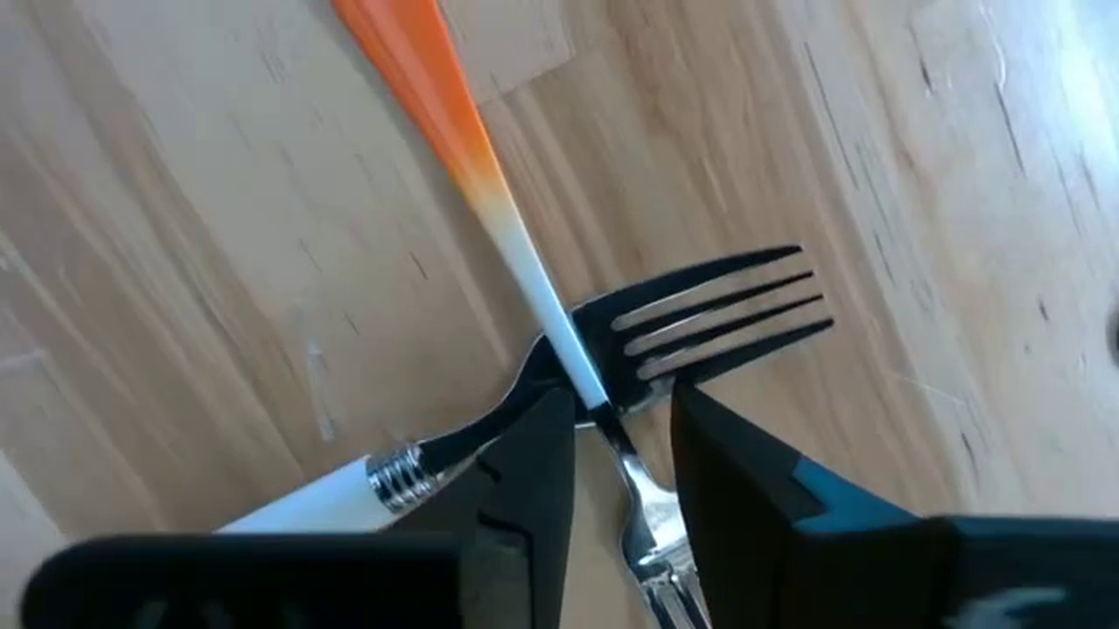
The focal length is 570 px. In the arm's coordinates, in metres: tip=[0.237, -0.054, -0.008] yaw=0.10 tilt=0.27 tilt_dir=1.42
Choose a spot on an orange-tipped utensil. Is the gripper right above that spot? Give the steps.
Orange-tipped utensil: pixel (397, 27)
Spot straight below the gripper: (620, 403)
Error right in the picture ≈ -0.042 m
Error up in the picture ≈ 0.072 m
Picture right, in the arm's axes = (cos(yaw), sin(yaw)) = (cos(0.10), sin(0.10)) = (0.995, 0.100)
Picture up, in the arm's axes = (-sin(yaw), cos(yaw)) = (-0.100, 0.995)
Move = error right × picture right + error up × picture up = -0.042 × (0.995, 0.100) + 0.072 × (-0.100, 0.995) = (-0.049, 0.067) m
Goal = tip + move = (0.237, -0.054) + (-0.049, 0.067) = (0.188, 0.013) m
Distance to move = √((-0.049)² + 0.067²) = 0.083 m
Lined up (within 0.02 m)? 0.083 ≥ 0.02, so no
